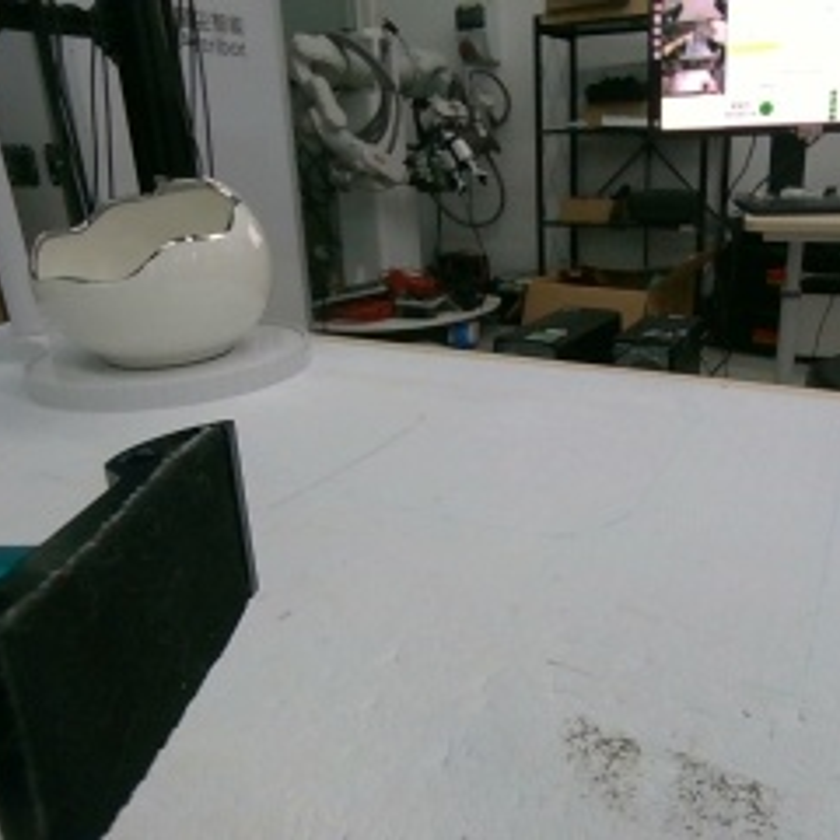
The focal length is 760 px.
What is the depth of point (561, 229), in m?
3.45
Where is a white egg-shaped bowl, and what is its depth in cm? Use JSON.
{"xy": [155, 274], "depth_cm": 40.8}
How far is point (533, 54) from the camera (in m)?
2.99
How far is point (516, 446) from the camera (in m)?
0.35
